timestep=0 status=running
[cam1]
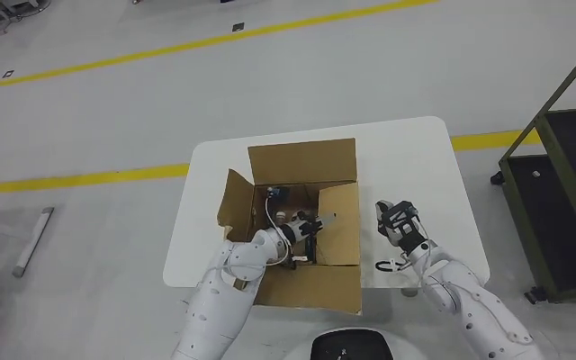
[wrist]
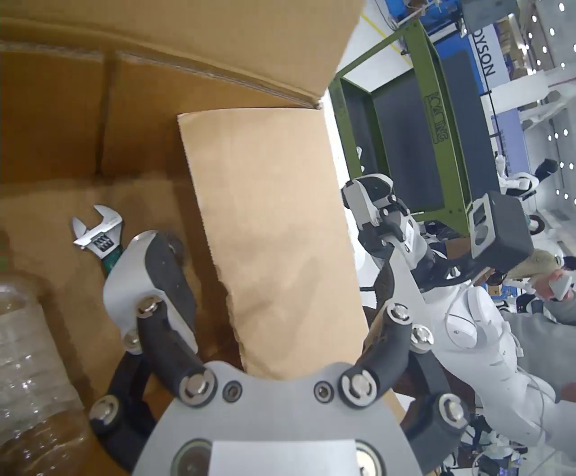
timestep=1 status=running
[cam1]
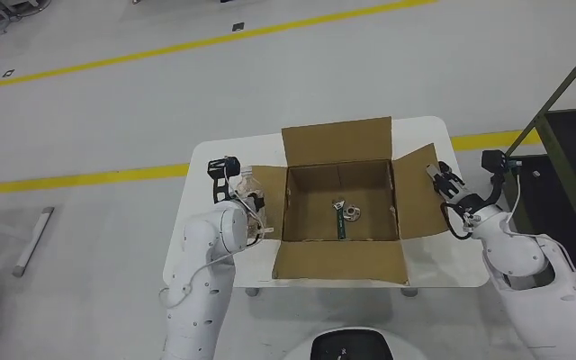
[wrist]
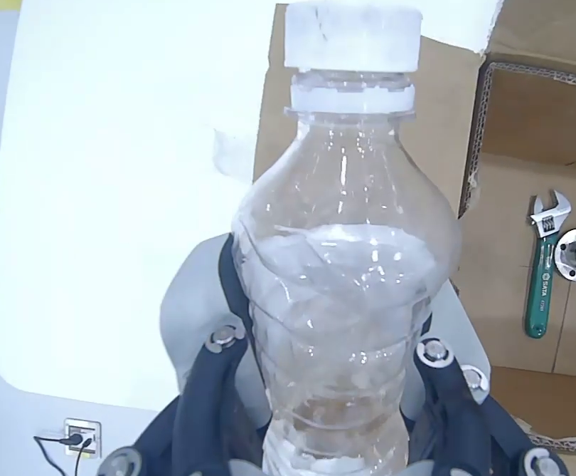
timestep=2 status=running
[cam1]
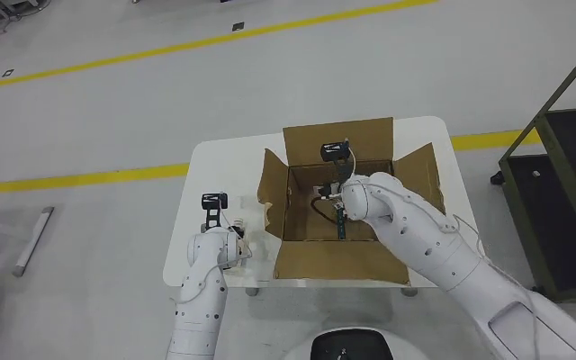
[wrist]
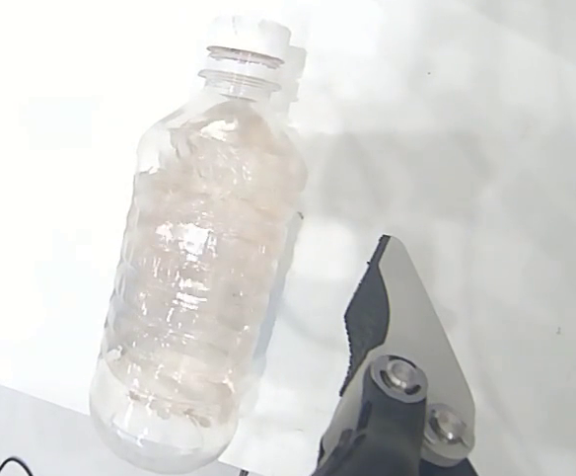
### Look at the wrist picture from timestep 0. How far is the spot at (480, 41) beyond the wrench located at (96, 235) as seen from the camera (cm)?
313.8 centimeters.

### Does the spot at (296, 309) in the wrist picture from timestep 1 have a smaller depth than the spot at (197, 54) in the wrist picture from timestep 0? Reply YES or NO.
YES.

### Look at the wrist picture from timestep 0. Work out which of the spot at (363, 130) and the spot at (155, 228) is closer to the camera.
The spot at (155, 228).

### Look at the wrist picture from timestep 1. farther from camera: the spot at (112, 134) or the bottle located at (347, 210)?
The spot at (112, 134).

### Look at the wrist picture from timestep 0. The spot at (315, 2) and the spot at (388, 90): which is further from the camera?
The spot at (388, 90).

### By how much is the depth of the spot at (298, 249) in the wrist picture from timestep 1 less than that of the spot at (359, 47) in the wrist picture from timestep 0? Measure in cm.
215.9 centimeters.

